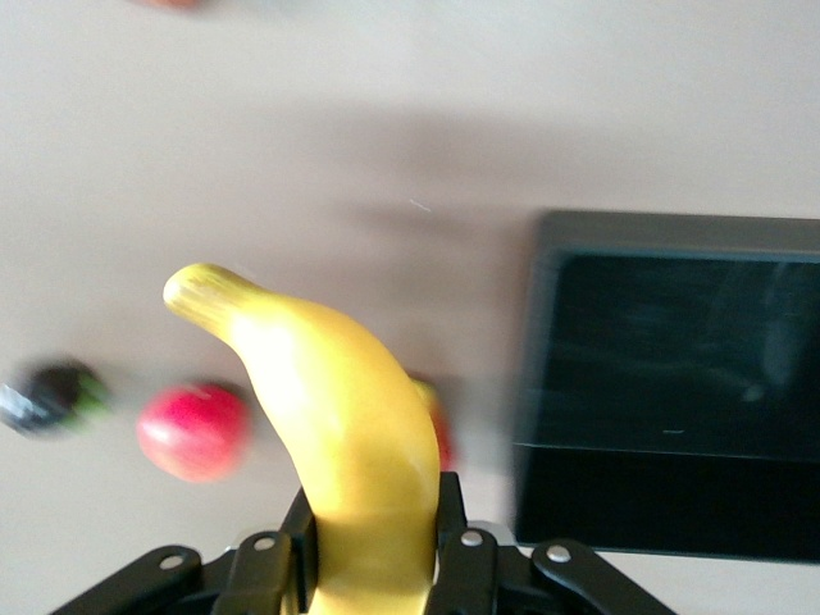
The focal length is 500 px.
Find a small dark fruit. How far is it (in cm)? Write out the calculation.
Position in the image: (50, 399)
Opposite edges: (49, 362), (59, 431)
Apparent span = sqrt((59 - 49)**2 + (431 - 362)**2) = 70 px
True span ~ 6.0 cm
Distance = focal length * true span / apparent span = 500 * 6.0 / 70 = 42.9 cm
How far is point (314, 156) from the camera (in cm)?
34.1
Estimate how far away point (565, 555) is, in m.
0.107
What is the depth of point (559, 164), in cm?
33.4
